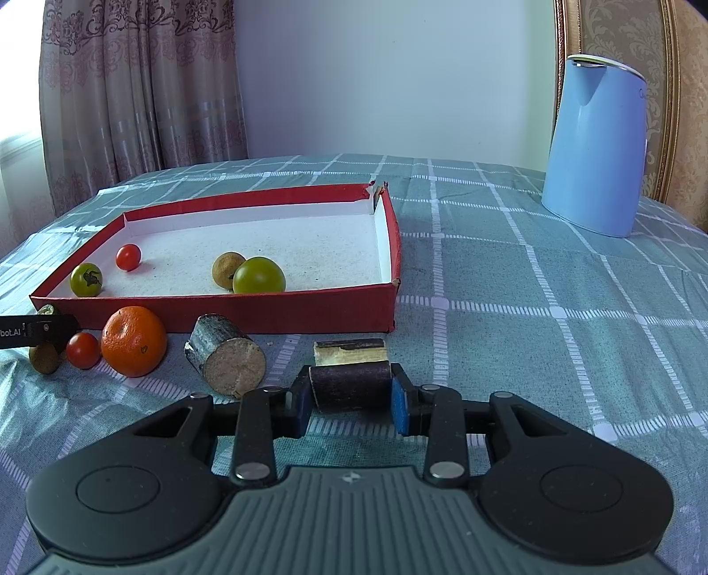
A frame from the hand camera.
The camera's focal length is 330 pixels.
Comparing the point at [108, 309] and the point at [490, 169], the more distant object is the point at [490, 169].
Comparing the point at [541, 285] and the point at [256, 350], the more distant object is the point at [541, 285].
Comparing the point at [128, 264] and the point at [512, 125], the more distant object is the point at [512, 125].
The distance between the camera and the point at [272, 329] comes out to 20.0 centimeters.
